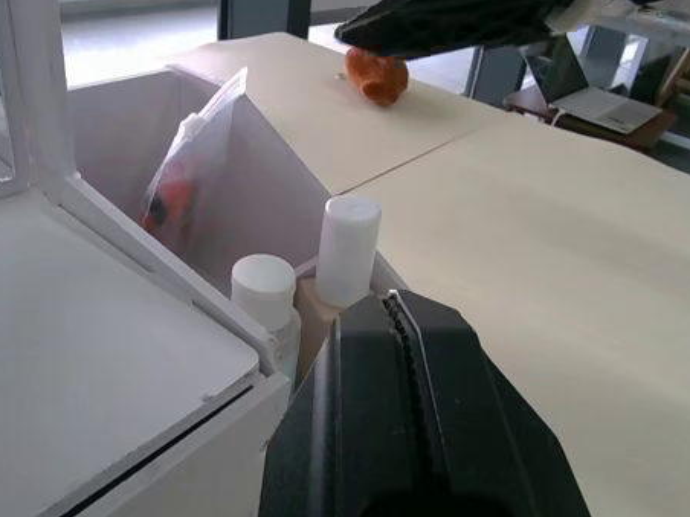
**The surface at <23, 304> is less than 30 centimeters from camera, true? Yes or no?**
Yes.

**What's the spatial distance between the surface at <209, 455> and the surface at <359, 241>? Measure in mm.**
117 millimeters.

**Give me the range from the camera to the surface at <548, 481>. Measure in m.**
0.063 meters.

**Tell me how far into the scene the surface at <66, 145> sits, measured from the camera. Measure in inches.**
8.2 inches.

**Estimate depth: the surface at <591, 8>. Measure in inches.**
9.7 inches.

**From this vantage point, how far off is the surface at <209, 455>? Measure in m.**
0.158 meters.

